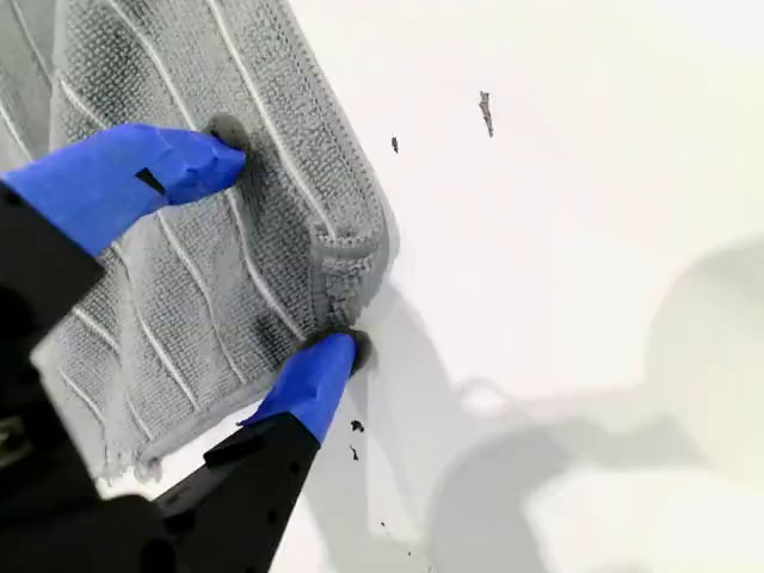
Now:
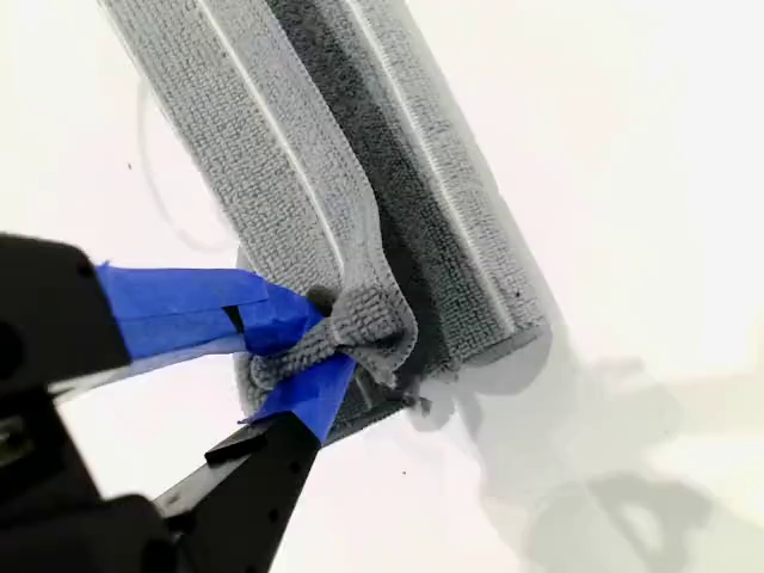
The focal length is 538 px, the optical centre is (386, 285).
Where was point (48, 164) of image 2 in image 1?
out of view
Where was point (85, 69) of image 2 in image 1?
out of view
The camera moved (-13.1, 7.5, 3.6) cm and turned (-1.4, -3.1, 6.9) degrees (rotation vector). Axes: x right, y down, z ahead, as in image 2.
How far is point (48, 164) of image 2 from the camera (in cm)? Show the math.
Same point in image 1: out of view, so can't triangulate
Depth ≈ 30.2 cm
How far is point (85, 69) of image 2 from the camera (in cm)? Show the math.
Same point in image 1: out of view, so can't triangulate
Depth ≈ 26.9 cm
